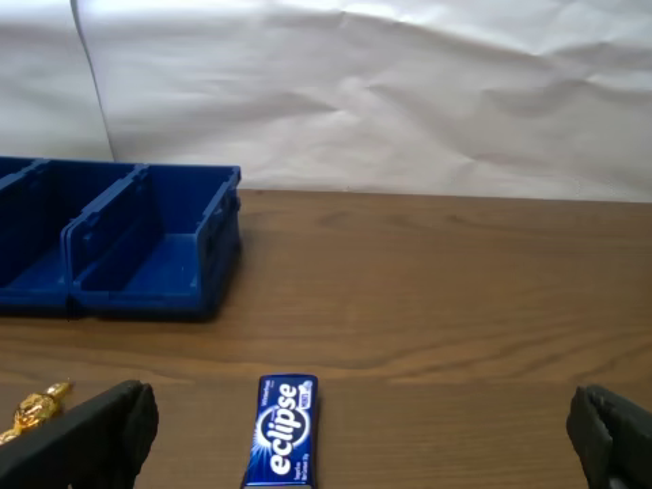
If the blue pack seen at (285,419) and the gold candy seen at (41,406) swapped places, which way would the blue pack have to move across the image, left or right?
Left
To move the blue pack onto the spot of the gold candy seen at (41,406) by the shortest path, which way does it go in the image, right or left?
Left
